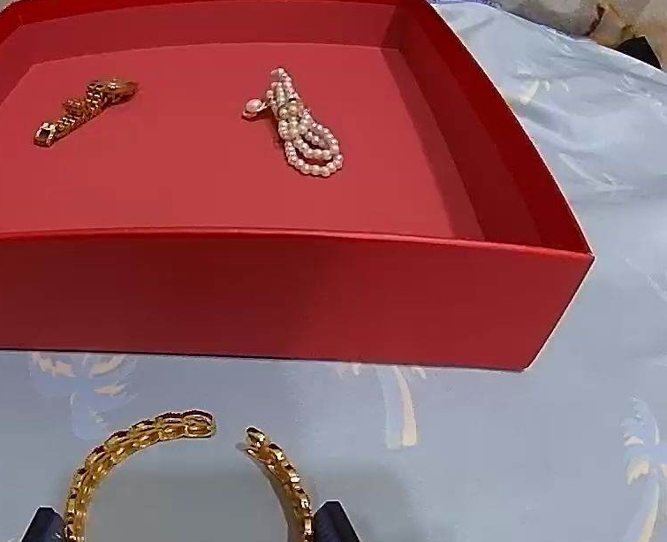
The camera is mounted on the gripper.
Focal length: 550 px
1. how far away is the spot at pixel (33, 338) from the camera in this shot
A. 0.14 m
B. 0.09 m
A. 0.14 m
2. how far away is the spot at pixel (9, 414) from the camera in this shot
A. 0.08 m
B. 0.13 m
B. 0.13 m
3. how far away is the spot at pixel (181, 166) from the camera in this shot
A. 0.11 m
B. 0.22 m
B. 0.22 m
4. how far away is the spot at pixel (579, 322) from the camera in this shot
A. 0.19 m
B. 0.36 m
A. 0.19 m
5. how far away is the spot at pixel (542, 302) from the camera in this shot
A. 0.07 m
B. 0.14 m
B. 0.14 m
6. how far away is the spot at pixel (171, 392) from the camera in this shot
A. 0.37 m
B. 0.14 m
C. 0.23 m
D. 0.09 m
B. 0.14 m
7. Give an estimate of the distance between the spot at pixel (62, 198) and the spot at pixel (9, 414).
A. 0.06 m
B. 0.10 m
C. 0.02 m
D. 0.03 m
B. 0.10 m
8. Depth to the spot at pixel (62, 198), please.
A. 0.06 m
B. 0.20 m
C. 0.11 m
D. 0.38 m
B. 0.20 m
